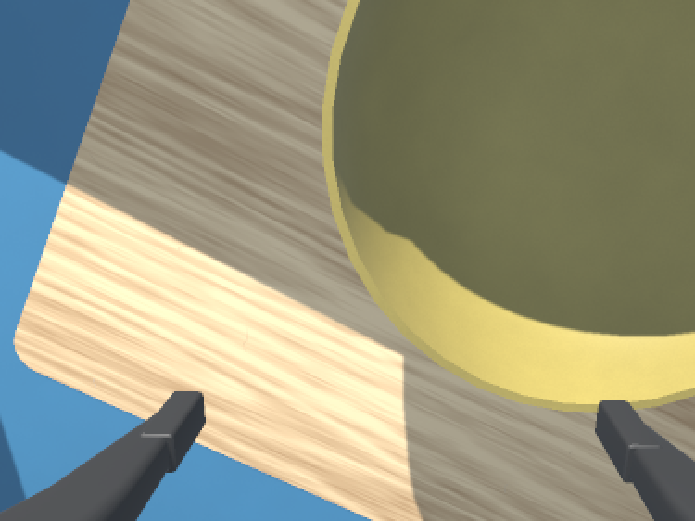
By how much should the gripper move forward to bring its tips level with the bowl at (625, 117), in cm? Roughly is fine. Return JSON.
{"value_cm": 9}
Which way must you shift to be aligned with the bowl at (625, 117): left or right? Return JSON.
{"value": "right"}
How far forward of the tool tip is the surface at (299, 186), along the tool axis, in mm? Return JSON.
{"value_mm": 97}
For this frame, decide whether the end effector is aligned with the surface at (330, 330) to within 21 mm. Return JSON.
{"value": false}
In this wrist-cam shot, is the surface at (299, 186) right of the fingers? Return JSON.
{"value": false}
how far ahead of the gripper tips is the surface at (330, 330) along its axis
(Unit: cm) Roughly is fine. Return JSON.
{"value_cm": 10}
